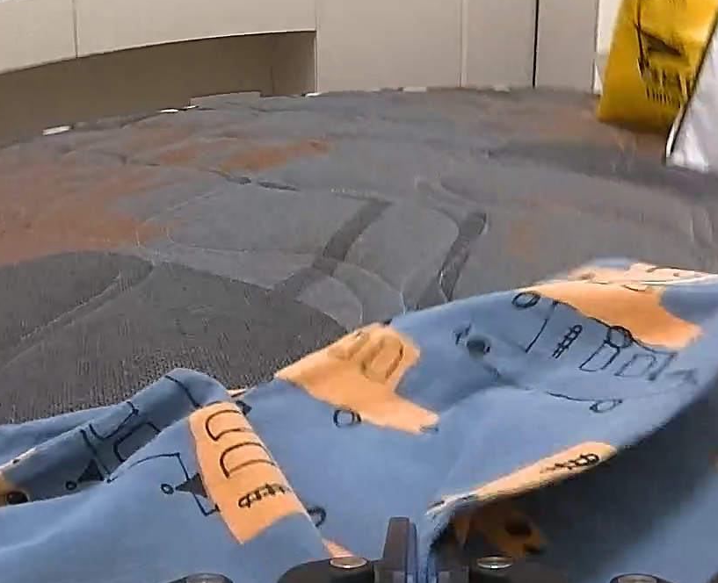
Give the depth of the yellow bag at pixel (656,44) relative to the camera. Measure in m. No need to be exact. 0.83 m
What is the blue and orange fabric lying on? The blue and orange fabric is lying on a grey, quilted-looking surface with rusty-brown patches.
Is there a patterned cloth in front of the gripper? Yes, there is.
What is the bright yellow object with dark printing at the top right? It looks like a bag.
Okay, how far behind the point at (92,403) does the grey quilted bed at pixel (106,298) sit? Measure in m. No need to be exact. 0.11 m
